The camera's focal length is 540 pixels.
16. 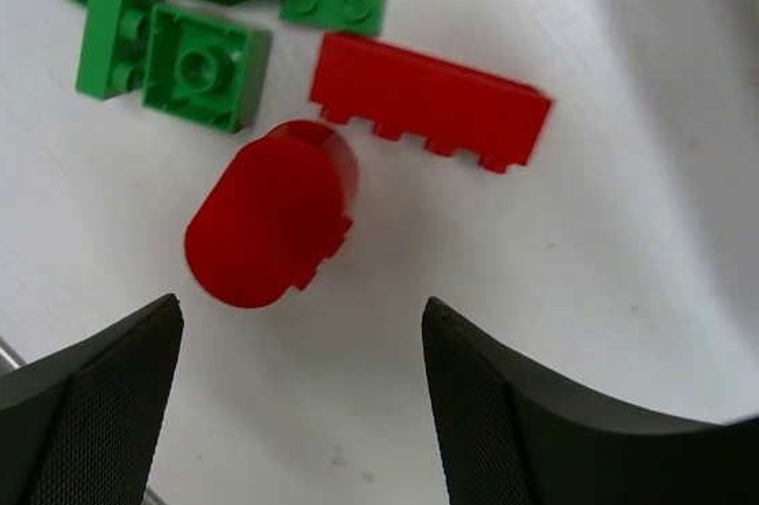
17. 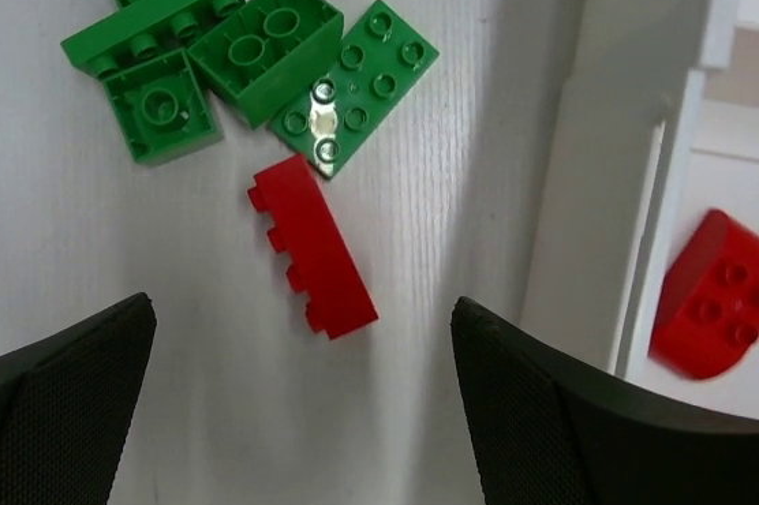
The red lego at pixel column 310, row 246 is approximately 2 centimetres in width.
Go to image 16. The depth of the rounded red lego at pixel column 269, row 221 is 17 centimetres.
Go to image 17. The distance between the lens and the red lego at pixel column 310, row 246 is 18 centimetres.
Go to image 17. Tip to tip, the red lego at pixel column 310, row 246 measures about 6 centimetres.
